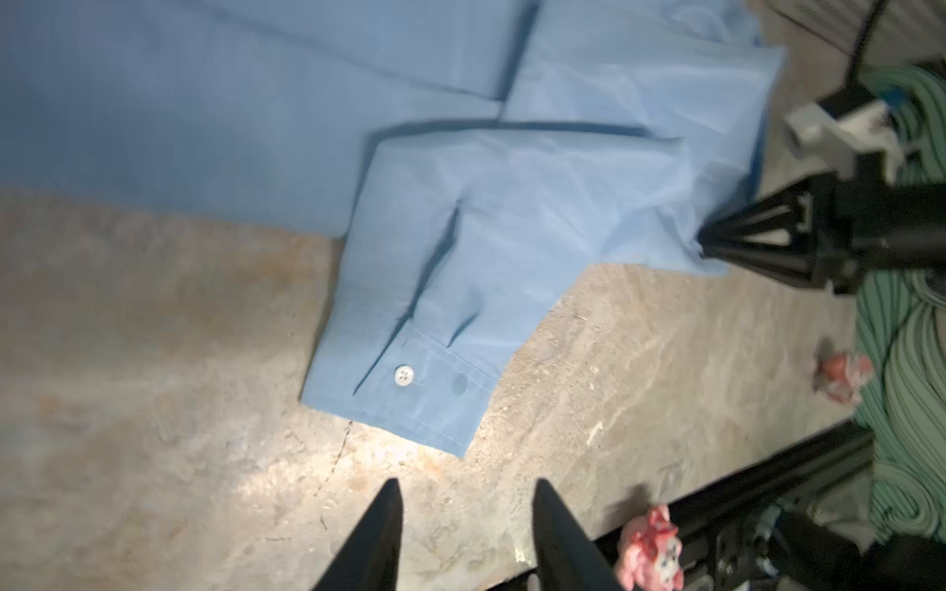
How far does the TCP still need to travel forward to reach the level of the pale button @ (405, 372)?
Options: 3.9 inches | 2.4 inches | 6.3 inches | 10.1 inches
3.9 inches
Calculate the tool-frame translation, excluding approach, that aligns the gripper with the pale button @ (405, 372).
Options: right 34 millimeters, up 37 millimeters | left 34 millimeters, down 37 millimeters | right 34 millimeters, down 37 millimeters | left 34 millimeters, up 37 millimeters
left 34 millimeters, down 37 millimeters
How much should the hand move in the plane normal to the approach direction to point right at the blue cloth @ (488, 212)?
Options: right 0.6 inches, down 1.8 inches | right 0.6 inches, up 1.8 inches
right 0.6 inches, up 1.8 inches
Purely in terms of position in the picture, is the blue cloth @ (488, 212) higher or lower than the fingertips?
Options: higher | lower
higher
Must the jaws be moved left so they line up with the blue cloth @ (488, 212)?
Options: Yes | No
No
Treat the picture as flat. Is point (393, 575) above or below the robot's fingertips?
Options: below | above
below
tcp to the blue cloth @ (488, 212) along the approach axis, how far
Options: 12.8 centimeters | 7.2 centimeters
12.8 centimeters
